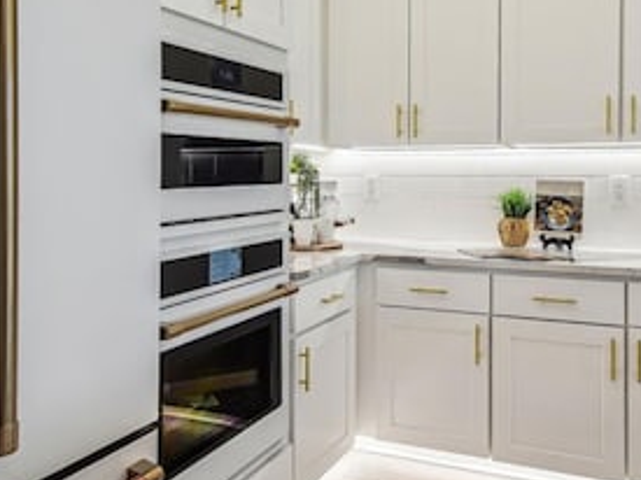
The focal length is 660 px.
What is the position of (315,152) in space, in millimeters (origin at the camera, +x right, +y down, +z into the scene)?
(-18, -478, 3530)

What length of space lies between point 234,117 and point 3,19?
0.95 metres

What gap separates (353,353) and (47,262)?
6.38ft

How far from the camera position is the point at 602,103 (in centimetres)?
267

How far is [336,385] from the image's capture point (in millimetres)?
2748

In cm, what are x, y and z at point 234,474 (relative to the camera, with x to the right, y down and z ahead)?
(-24, 66, 201)

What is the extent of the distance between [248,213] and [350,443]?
1395 mm

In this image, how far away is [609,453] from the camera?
2578 millimetres

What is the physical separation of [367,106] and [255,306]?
4.86 ft

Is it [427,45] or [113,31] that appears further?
[427,45]

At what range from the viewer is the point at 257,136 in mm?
2012

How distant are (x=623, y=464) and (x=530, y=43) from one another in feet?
5.68

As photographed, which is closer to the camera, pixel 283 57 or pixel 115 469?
pixel 115 469

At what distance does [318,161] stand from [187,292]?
77.0 inches

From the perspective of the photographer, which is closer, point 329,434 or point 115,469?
point 115,469

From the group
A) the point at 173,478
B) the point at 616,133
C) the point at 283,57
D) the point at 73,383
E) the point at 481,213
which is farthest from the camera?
the point at 481,213

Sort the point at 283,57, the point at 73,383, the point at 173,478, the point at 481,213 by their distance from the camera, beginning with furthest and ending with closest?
1. the point at 481,213
2. the point at 283,57
3. the point at 173,478
4. the point at 73,383

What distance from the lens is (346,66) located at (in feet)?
10.4

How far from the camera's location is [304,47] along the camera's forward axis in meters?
2.97

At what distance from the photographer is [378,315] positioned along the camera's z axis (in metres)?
2.94

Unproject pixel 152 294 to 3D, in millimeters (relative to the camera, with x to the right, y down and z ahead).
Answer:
(-318, 99, 1318)

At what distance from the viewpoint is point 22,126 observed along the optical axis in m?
1.01

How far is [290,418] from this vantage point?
7.67 ft
